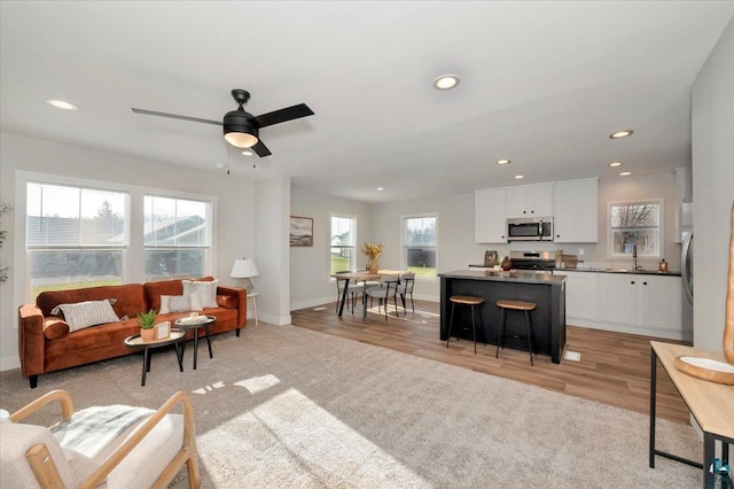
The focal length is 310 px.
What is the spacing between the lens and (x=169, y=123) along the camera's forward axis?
3107 mm

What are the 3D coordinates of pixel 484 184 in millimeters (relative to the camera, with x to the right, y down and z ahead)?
(2253, -1154, 5922)

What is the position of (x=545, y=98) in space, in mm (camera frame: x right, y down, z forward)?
(1463, -1200, 2535)

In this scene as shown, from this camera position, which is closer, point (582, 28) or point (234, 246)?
point (582, 28)

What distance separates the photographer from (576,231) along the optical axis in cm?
532

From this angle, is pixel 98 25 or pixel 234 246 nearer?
pixel 98 25

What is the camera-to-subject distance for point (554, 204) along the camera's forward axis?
5.57 meters

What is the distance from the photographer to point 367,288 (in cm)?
584

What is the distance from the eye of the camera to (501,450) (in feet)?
6.55

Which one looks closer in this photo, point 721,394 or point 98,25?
point 721,394

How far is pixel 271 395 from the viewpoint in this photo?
2.72 meters

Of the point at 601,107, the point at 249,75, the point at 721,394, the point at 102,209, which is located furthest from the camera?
the point at 102,209

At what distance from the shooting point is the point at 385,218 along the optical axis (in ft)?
27.4

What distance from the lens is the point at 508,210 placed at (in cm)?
605

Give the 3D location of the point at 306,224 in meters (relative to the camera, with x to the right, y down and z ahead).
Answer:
(-1.31, -0.44, 6.73)

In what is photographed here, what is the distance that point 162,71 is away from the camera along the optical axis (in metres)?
2.17

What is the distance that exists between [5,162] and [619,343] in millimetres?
7715

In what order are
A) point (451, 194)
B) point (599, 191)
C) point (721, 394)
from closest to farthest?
1. point (721, 394)
2. point (599, 191)
3. point (451, 194)

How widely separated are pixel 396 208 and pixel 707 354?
22.4ft

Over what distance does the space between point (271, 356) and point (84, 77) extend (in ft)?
10.1

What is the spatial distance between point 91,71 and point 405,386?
11.6ft

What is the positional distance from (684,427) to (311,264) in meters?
5.90

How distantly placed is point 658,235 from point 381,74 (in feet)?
18.0
